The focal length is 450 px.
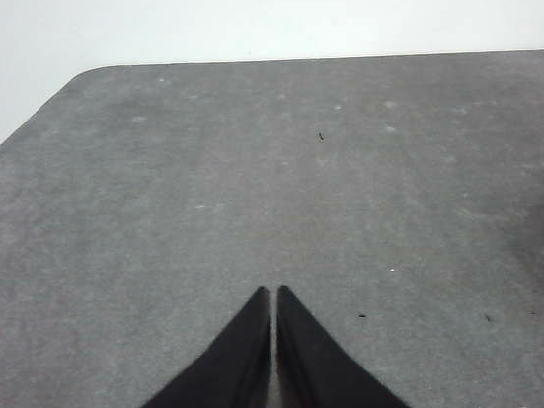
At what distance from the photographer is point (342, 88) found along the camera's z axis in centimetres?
59.1

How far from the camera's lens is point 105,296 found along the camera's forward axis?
11.44 inches

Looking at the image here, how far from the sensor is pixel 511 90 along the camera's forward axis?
56.3cm

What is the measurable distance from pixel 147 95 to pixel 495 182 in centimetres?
43.3

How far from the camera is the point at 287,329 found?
97 millimetres

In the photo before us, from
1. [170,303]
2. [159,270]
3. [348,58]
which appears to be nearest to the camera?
[170,303]

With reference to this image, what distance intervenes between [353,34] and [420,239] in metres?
0.450

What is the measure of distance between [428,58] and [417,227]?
43.6cm

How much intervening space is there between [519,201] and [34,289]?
0.367 m

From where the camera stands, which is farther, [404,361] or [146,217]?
[146,217]

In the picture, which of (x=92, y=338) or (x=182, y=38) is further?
(x=182, y=38)

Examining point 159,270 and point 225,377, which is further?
point 159,270

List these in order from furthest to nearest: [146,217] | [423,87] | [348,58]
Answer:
[348,58] → [423,87] → [146,217]

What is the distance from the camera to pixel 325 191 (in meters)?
0.384

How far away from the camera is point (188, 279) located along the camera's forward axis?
0.988ft

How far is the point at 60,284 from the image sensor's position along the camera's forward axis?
0.988ft

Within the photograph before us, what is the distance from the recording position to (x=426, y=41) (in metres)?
0.688

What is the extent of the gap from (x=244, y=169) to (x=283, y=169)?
0.122 ft

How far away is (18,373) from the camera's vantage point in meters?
0.245

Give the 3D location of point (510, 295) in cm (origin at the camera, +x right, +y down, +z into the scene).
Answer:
(14.8, 5.7, 28.0)

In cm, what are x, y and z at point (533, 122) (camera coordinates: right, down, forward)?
(28.3, -8.9, 48.4)

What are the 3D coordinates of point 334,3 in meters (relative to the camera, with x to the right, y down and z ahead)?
(0.091, -0.293, 0.650)

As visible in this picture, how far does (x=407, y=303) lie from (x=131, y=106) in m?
0.427
